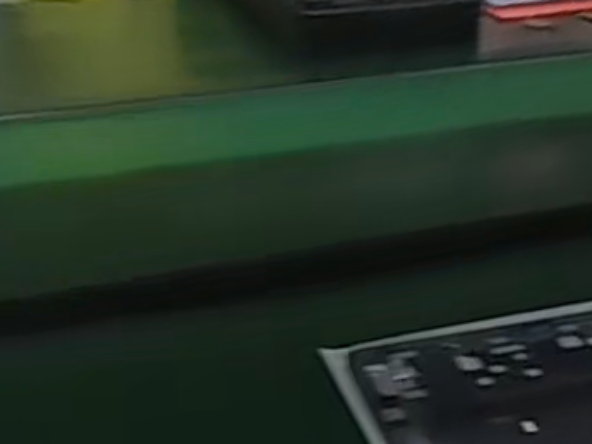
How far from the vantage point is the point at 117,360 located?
0.791 meters

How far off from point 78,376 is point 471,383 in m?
0.324

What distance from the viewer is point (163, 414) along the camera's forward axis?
0.790 m

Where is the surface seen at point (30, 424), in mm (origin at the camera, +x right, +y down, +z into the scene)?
(-204, 155, 752)

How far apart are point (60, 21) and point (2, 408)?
4.450 feet

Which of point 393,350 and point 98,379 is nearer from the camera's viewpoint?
point 393,350

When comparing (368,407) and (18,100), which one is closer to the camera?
(368,407)

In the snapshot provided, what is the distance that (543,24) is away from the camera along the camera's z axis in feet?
3.900

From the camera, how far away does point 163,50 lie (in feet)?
6.706

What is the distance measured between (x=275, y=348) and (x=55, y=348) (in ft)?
0.585

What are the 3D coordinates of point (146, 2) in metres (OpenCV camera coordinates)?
(-0.298, -0.438, 1.970)

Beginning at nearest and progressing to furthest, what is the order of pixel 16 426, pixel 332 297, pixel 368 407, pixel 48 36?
pixel 368 407 → pixel 16 426 → pixel 332 297 → pixel 48 36

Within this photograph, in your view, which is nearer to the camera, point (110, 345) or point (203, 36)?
point (110, 345)

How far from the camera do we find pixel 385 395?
0.611m

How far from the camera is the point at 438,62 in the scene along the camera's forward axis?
1.172 m

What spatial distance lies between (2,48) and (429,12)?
1168 mm

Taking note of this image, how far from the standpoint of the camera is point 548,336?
0.664 meters

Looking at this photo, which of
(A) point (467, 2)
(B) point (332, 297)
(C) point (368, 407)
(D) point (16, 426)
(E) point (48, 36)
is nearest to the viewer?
(C) point (368, 407)

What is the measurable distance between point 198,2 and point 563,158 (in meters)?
0.948

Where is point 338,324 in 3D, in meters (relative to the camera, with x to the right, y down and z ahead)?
(0.036, 0.087, 0.830)

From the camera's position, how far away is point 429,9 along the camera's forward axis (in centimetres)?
109.9

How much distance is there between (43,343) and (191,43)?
1356mm

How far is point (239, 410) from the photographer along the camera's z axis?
802 mm
